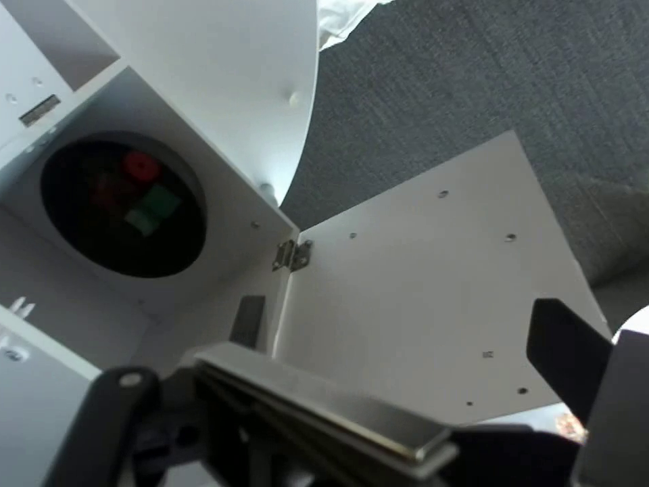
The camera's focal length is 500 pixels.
The point at (x=138, y=57) lies at a distance from the black bowl at (x=122, y=216) of about 17 centimetres.
From the look of it, the black bowl at (x=122, y=216) is 52 centimetres from the camera.
In this photo, of the point at (x=529, y=99) and the point at (x=138, y=57), the more distant one is the point at (x=529, y=99).
For the point at (x=82, y=243) versus the point at (x=244, y=386), closer to the camera is the point at (x=244, y=386).
The range from the camera to the point at (x=145, y=66) is 53 centimetres.
Out of the point at (x=263, y=226) and the point at (x=135, y=90), the one further from the camera is the point at (x=263, y=226).
